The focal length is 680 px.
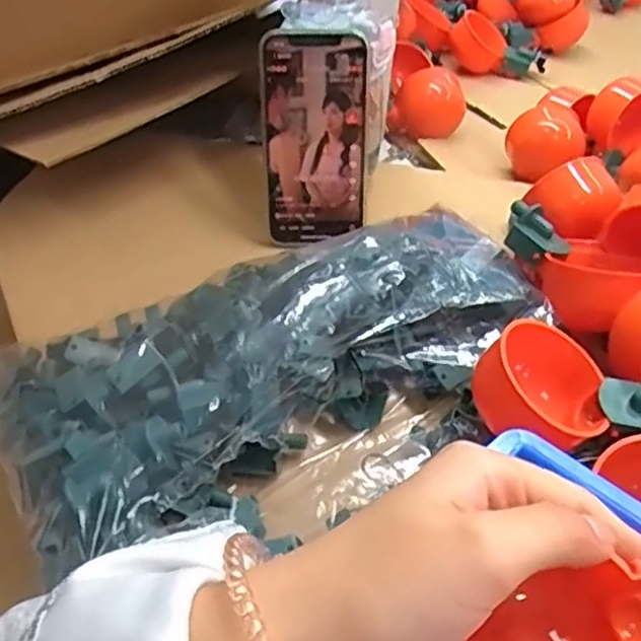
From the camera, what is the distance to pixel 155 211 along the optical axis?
1.936ft

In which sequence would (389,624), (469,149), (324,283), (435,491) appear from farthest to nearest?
1. (469,149)
2. (324,283)
3. (435,491)
4. (389,624)

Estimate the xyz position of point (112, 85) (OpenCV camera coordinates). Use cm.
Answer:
(-15.1, -17.1, 49.5)

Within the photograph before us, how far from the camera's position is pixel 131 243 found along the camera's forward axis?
0.597 metres

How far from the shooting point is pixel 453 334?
0.376 metres

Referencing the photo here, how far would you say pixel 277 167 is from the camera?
0.489 m

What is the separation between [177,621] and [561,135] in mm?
509

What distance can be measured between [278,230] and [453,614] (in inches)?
14.42

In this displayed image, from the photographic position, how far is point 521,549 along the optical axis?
18.1cm

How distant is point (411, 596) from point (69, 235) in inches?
18.66

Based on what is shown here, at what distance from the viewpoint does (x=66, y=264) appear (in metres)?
0.575

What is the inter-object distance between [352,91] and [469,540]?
1.180 feet

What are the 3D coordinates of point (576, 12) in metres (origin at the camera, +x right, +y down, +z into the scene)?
(0.291, -0.350, 0.774)

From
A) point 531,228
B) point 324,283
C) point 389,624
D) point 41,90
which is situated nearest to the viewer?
point 389,624

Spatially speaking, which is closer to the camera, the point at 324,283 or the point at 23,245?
the point at 324,283

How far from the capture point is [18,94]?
486mm

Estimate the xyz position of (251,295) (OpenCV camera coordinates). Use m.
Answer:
(-0.039, -0.014, 0.379)

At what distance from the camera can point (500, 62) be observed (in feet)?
2.447

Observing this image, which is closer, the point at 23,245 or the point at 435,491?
the point at 435,491

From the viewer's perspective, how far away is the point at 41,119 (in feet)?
1.593

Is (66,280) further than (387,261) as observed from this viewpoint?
Yes

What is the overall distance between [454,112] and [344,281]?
0.330 meters

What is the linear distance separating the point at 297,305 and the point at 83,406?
121 millimetres
